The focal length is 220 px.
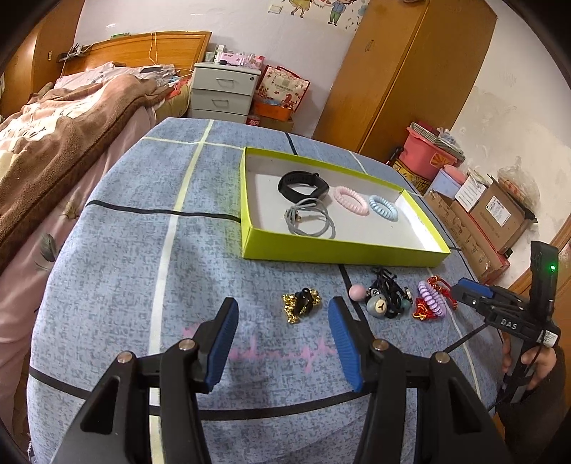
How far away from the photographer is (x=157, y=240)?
0.16m

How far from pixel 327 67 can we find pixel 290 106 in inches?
19.52

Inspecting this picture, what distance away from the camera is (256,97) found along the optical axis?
4.308 ft

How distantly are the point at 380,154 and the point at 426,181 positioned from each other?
310mm

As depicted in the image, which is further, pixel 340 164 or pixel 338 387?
pixel 340 164

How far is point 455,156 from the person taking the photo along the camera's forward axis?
2.858 feet

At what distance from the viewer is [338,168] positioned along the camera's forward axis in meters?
0.29

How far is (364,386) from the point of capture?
0.201 ft

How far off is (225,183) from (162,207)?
8.1 cm

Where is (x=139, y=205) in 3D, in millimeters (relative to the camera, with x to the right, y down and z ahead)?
(-138, -39, 176)

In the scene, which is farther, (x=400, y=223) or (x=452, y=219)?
(x=452, y=219)

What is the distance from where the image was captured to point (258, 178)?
0.868ft

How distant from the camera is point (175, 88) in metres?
0.93

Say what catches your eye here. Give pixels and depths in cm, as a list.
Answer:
- blue-grey checked tabletop [150, 257]: 14.5 cm
- bear charm [376, 307]: 16.9 cm
- shallow lime-green box [321, 250]: 18.0 cm

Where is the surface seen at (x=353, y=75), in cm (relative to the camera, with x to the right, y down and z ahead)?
(48.7, -115.8, 110.4)

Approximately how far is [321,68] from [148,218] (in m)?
1.85

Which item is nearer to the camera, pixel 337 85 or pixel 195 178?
pixel 195 178

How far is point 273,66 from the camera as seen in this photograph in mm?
1277
